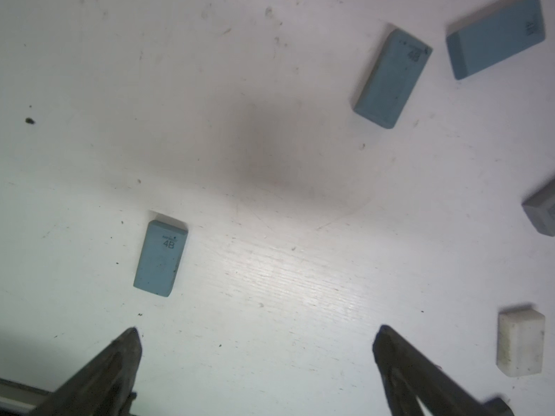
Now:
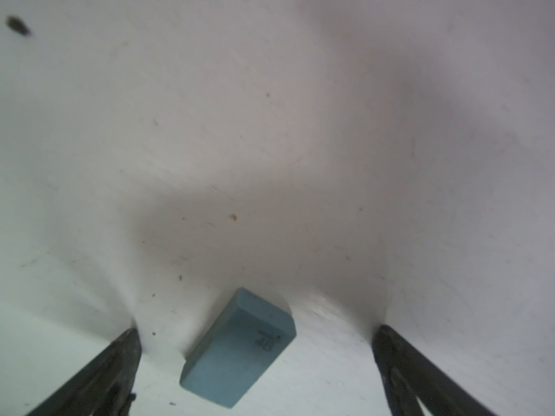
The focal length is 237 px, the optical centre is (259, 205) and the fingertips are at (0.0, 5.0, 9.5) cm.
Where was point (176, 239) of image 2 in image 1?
[115, 201]
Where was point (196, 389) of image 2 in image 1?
[143, 285]
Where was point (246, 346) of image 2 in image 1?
[160, 248]
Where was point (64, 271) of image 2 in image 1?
[64, 234]
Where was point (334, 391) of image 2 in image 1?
[233, 278]
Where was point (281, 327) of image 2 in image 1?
[175, 232]
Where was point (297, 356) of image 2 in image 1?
[201, 259]
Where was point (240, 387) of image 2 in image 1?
[166, 278]
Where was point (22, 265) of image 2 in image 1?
[43, 236]
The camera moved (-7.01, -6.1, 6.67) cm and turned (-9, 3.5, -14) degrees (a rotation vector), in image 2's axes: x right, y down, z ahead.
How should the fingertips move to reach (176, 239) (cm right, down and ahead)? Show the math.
Match in image 1: (115, 201)
Lens distortion: small
Without the rotation = (115, 201) rotated by (9, -3.5, 14) degrees = (101, 123)
Parallax in y = 123 - 239 = -116 px
Pixels from centre = 123 - 205 = -82 px
Depth = (focal length * move down - pixels from centre * move ahead) / parallax = (237 * (-6.1) - (-82) * 6.67) / (-116) = (-1445.7 - (-546.94)) / (-116) = -898.76 / (-116) = 7.7 cm
Right of the camera = (x - centre x) * depth / focal length = (176 - 259) * 7.7 / 237 = -2.7 cm
Down from the camera = (y - centre y) * depth / focal length = (239 - 205) * 7.7 / 237 = 1.1 cm
From the fingertips = (right, down, depth) - fingertips = (-2.7, 1.1, 7.7) - (0.0, 5.0, 9.5) = (-2.7, -3.9, -1.8) cm
If I closed now, would that point be between the fingertips? no
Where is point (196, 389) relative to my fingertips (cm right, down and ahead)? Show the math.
Match in image 1: (143, 285)
Lens distortion: small
Without the rotation = (143, 285) rotated by (9, -3.5, 14) degrees = (117, 216)
Parallax in y = 216 - 389 = -173 px
Pixels from centre = 216 - 205 = 11 px
Depth = (focal length * move down - pixels from centre * move ahead) / parallax = (237 * (-6.1) - 11 * 6.67) / (-173) = (-1445.7 - 73.37) / (-173) = -1519.07 / (-173) = 8.8 cm
Right of the camera ~ -2.3 cm
Down from the camera ~ 6.4 cm
From the fingertips = (right, down, depth) - fingertips = (-2.3, 6.4, 8.8) - (0.0, 5.0, 9.5) = (-2.3, 1.4, -0.7) cm
If I closed now, would that point be between the fingertips? maybe
